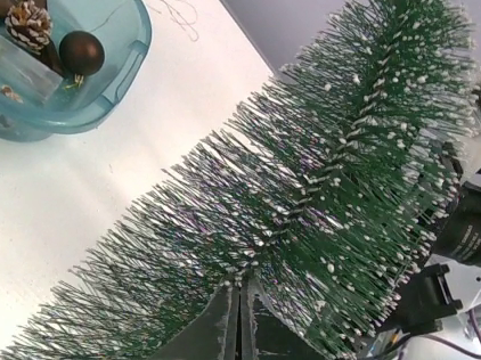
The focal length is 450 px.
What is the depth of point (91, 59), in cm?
48.3
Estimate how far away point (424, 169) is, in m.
0.170
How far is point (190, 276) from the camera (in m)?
0.164
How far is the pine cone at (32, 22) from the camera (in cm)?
47.1
